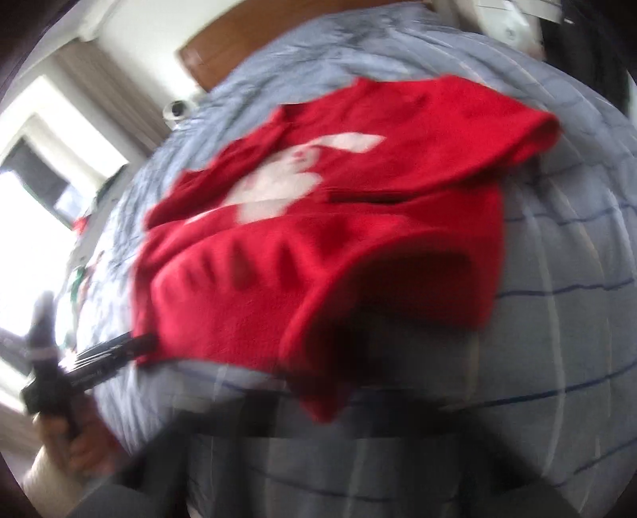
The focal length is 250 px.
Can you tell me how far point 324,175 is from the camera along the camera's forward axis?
0.622 feet

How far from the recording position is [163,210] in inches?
10.33

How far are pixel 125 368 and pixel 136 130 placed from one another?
235.0 centimetres

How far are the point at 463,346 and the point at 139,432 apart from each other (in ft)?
0.955

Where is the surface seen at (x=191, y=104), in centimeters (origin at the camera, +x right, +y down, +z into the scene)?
(-112.4, -146.3, 153.6)

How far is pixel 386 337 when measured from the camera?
0.356ft

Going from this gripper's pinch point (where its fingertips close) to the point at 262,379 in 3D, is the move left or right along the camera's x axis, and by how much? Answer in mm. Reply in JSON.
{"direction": "left", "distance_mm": 33}

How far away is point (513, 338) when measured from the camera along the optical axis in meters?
0.083

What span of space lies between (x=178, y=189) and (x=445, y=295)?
0.315 metres

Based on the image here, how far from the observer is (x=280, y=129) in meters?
0.261

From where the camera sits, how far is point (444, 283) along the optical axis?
8.1 cm

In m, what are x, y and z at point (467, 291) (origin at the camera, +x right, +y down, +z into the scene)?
(0.054, 0.007, 0.080)

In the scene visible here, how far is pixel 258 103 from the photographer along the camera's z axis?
0.449m

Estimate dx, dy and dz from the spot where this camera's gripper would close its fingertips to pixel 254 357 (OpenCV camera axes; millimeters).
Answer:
(-39, 11, 1)

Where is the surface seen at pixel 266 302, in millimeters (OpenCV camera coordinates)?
(-31, 16, 135)

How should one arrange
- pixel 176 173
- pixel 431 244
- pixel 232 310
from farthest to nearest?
pixel 176 173, pixel 232 310, pixel 431 244

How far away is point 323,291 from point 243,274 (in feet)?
0.296

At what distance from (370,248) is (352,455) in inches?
3.58

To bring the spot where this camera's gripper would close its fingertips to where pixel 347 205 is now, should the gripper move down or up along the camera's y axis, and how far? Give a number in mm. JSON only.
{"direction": "up", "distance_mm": 72}

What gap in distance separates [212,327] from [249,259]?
0.187 feet

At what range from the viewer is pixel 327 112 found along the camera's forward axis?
0.793ft

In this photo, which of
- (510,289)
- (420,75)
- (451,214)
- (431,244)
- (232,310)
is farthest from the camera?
(420,75)

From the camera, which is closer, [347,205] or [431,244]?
[431,244]

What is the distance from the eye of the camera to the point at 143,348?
0.167 m

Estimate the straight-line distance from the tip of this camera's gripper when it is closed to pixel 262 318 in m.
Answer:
0.036

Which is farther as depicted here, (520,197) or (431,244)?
(520,197)

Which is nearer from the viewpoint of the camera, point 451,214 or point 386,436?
point 386,436
